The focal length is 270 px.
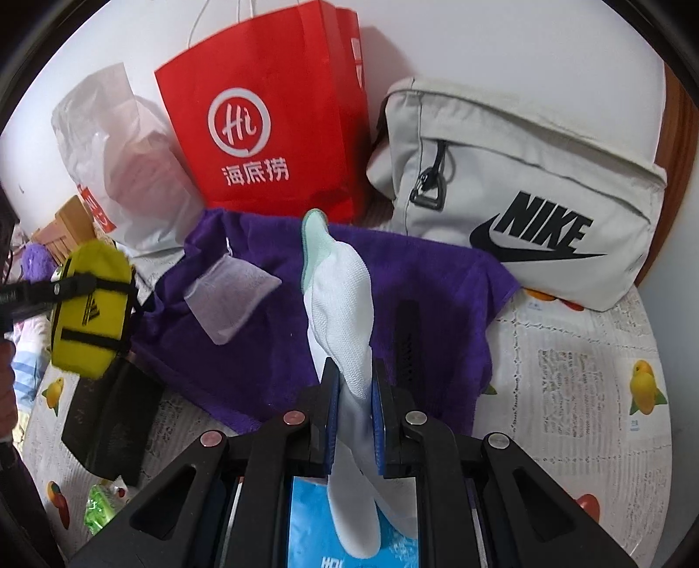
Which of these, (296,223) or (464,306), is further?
(296,223)

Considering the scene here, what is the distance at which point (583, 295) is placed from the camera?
20.5 centimetres

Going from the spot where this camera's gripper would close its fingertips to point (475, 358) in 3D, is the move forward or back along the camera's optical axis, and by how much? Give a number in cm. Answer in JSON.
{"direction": "forward", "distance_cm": 4.2}

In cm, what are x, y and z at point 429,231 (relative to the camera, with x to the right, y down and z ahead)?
(7.2, -6.3, 24.9)

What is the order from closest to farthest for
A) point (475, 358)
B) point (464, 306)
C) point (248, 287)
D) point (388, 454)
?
point (388, 454) < point (475, 358) < point (464, 306) < point (248, 287)

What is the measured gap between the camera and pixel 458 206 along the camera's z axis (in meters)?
0.21

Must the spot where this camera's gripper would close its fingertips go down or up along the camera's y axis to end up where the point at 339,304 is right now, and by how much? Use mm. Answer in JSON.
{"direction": "up", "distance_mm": 34}

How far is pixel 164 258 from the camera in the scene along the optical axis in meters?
0.35

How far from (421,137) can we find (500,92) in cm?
17.1

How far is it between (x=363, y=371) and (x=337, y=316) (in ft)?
0.08

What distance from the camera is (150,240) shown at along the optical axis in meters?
0.32

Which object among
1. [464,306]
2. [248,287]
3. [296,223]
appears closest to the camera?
[464,306]

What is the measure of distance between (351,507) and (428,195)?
9.30 inches

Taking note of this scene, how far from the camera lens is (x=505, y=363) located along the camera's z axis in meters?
0.20

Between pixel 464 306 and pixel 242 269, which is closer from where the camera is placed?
pixel 464 306

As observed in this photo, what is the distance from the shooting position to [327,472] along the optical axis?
0.208 feet

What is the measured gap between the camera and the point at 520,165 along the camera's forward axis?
0.18 metres

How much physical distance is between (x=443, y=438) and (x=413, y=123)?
0.25m

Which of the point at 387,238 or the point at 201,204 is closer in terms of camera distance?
the point at 387,238

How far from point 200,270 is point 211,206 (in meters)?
0.11

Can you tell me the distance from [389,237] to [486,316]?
0.394 ft

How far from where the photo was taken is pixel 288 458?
63 mm

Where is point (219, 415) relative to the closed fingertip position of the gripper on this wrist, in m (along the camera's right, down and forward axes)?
(-0.094, 0.045, 0.026)

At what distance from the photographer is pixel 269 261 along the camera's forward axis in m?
0.29

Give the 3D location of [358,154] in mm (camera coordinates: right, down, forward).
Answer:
(3, -161, 273)

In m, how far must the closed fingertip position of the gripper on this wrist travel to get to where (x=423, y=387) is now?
0.08

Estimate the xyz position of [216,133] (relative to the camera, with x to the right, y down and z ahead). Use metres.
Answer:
(-0.162, -0.191, 0.239)
